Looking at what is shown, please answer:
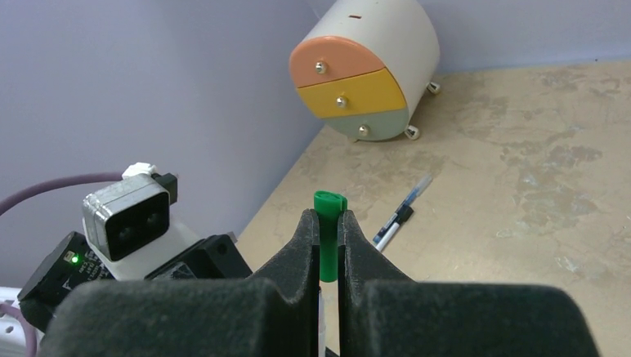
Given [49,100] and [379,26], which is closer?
[379,26]

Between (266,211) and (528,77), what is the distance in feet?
1.932

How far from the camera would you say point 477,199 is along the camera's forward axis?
1.643 ft

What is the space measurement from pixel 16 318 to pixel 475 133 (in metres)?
0.630

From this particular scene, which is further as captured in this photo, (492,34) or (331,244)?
(492,34)

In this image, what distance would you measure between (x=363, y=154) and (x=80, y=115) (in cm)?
52.7

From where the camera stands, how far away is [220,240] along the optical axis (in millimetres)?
245

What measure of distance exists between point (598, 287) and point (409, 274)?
218 mm

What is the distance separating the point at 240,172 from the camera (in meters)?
0.835

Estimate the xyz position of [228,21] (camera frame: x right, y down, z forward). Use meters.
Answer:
(-0.187, -0.338, 0.769)

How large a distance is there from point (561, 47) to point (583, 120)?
0.171m

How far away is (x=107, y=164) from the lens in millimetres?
673

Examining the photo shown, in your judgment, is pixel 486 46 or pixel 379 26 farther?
pixel 486 46

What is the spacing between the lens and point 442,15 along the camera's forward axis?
666 millimetres

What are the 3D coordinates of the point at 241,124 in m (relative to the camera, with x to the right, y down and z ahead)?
(-0.169, -0.123, 0.821)

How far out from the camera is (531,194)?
1.493ft

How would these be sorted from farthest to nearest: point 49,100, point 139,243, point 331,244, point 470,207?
1. point 49,100
2. point 470,207
3. point 139,243
4. point 331,244

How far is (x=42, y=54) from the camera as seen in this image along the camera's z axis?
59.6 cm

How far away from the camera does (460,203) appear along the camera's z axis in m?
0.515

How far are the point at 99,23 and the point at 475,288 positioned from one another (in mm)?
774

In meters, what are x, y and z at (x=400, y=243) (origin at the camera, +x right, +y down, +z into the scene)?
(0.130, 0.100, 0.534)

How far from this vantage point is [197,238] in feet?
0.852

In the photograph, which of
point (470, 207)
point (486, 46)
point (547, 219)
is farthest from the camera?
point (486, 46)
